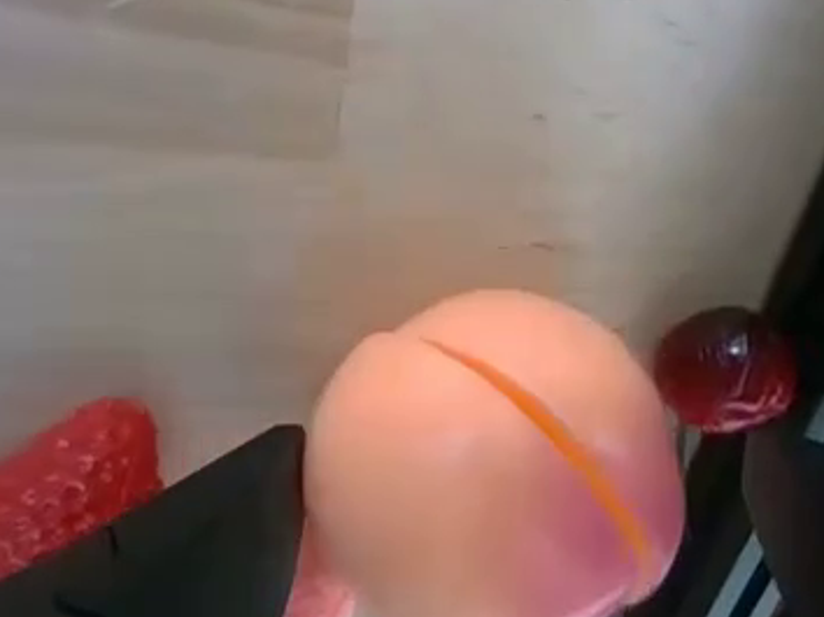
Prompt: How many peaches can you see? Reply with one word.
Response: One

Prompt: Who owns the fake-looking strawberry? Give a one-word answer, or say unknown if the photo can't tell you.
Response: Unknown

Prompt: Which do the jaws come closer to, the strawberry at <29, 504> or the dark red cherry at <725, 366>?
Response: dark red cherry

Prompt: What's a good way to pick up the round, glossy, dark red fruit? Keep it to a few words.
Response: Grip gently so it doesn't roll

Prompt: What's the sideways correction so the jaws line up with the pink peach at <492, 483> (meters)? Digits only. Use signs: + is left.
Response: +0.009

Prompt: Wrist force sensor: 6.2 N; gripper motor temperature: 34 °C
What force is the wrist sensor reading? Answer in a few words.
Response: It reads 6.2 N

